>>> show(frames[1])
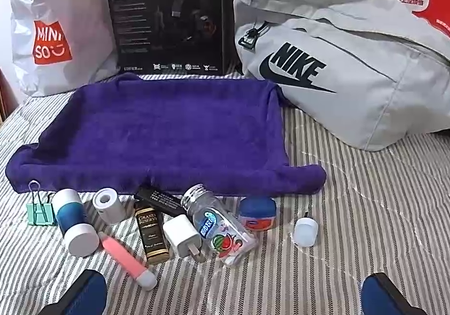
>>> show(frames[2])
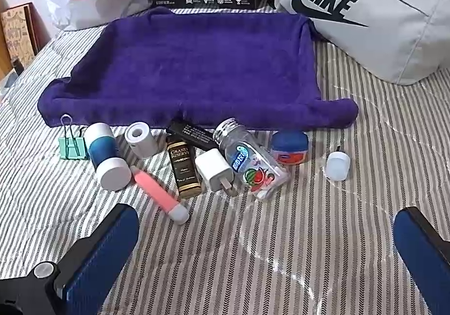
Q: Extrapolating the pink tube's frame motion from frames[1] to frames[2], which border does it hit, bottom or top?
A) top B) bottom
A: A) top
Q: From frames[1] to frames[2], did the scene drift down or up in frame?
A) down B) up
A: B) up
